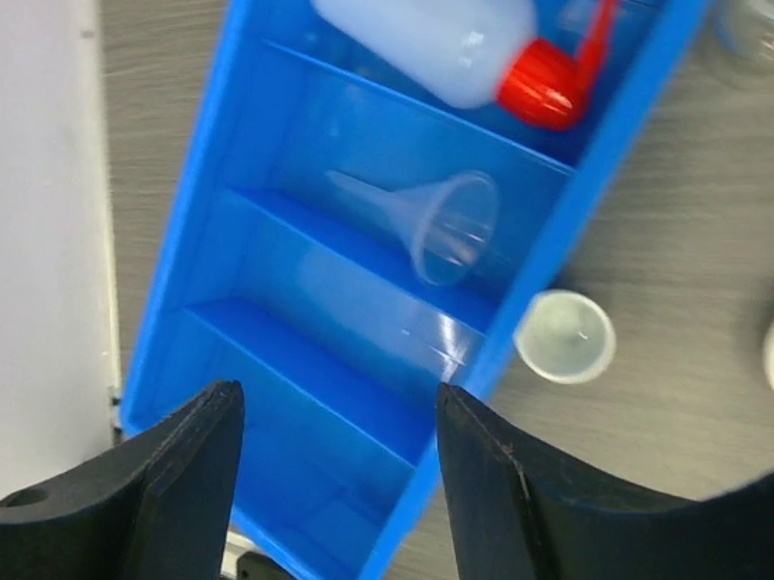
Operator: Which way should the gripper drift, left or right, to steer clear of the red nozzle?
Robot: Left.
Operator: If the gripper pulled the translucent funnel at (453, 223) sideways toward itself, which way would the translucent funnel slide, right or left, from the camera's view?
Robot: Left.
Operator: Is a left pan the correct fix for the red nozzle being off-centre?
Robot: No.
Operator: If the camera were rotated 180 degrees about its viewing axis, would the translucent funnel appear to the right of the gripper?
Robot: No.
